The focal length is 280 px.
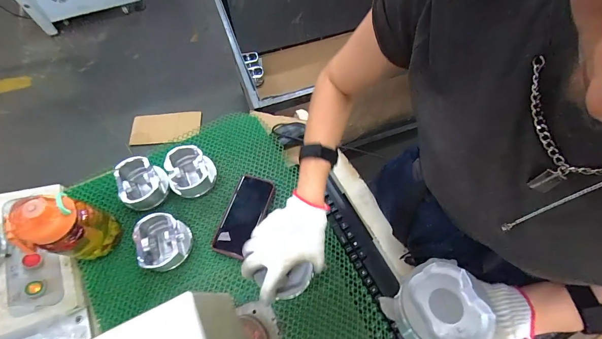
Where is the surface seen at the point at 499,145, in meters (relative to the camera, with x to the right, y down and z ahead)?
(0.168, -0.020, 0.240)

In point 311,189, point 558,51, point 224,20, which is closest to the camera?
point 558,51

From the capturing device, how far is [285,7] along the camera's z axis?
1.396 meters

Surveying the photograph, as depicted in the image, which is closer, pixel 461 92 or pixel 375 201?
pixel 461 92

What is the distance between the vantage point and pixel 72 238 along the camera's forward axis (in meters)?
0.459

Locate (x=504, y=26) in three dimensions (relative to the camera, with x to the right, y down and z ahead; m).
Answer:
(0.144, -0.101, 0.200)

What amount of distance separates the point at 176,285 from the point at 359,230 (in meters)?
0.397

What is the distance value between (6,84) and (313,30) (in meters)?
1.809

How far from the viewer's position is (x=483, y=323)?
0.976 feet

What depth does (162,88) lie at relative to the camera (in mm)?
2022

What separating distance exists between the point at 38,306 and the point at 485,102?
70.1cm

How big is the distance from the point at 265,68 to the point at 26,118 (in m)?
1.547

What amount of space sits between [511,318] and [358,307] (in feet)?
0.780

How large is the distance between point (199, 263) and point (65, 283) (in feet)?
0.774

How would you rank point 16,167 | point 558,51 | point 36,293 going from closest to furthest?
point 558,51
point 36,293
point 16,167

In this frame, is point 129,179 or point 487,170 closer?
point 487,170

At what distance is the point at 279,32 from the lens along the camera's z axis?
1574 mm

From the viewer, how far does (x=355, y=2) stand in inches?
58.96

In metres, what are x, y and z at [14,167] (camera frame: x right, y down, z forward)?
(-1.740, -0.014, 1.722)

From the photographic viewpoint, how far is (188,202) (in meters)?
0.595

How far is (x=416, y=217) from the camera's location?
47.0 centimetres

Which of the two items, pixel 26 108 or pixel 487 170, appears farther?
pixel 26 108

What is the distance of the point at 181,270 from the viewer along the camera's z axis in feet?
1.749
